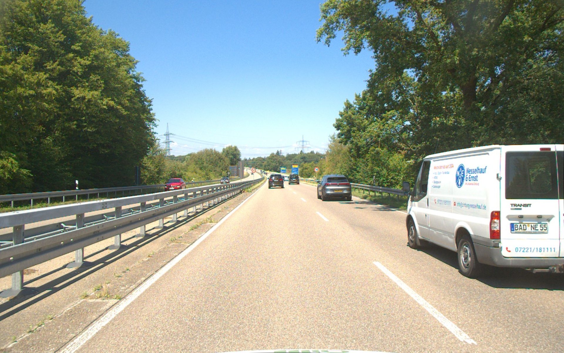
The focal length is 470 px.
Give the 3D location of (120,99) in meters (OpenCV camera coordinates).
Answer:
(-12.83, -5.47, 36.64)

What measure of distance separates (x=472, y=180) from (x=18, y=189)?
28880 mm

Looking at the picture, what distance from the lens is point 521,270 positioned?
589 cm

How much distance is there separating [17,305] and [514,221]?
6.15 meters

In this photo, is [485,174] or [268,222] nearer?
[485,174]

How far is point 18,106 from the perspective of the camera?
29.2 meters

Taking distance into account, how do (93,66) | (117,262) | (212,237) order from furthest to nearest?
(93,66), (212,237), (117,262)

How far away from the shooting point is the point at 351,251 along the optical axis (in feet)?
31.9

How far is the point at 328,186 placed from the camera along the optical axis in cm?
2735

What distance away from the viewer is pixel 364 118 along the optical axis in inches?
2110

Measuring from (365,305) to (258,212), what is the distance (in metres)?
14.3

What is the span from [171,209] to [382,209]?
411 inches

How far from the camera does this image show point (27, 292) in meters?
6.13

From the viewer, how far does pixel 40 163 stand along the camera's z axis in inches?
1281

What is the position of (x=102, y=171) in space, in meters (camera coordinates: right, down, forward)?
(-18.14, -0.22, 46.59)

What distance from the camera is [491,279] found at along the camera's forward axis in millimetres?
6723

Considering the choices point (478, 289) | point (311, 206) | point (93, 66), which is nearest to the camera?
point (478, 289)

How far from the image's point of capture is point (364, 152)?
5080cm

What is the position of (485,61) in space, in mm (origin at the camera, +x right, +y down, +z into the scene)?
(8727, -4668, 20798)

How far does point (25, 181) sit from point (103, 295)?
25942 millimetres

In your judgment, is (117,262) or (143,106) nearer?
(117,262)

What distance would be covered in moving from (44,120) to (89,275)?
27640mm

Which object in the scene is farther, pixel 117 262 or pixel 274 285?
pixel 117 262
